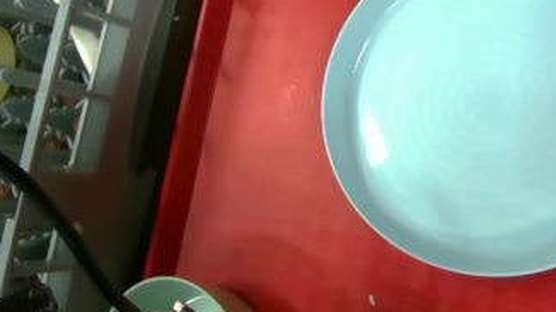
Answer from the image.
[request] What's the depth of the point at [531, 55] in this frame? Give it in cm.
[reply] approximately 28.8 centimeters
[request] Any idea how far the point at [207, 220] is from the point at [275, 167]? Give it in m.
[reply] approximately 0.065 meters
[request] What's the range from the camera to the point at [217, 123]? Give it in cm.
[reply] approximately 39.3 centimeters
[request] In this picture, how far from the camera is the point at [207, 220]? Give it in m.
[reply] approximately 0.393 meters
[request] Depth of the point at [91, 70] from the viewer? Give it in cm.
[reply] approximately 36.1 centimeters
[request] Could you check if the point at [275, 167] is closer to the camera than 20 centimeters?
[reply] no
